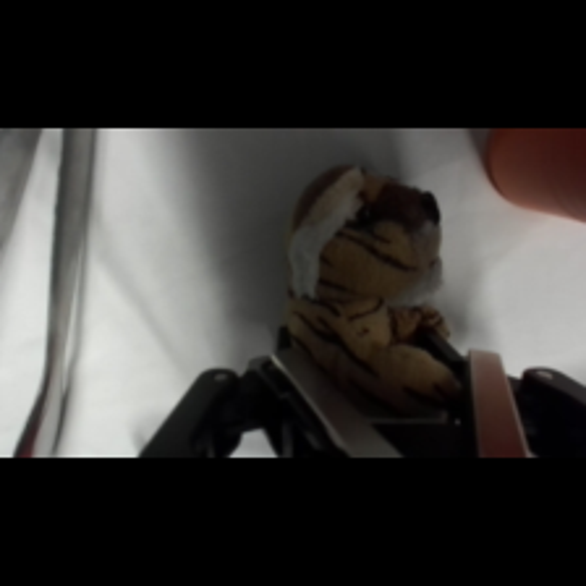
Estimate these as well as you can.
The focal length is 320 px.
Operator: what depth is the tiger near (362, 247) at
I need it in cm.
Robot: 10.4
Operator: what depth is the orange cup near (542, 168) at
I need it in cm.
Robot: 11.4
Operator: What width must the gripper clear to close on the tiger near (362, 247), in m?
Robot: 0.058
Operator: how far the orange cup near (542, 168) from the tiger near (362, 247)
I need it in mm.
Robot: 74
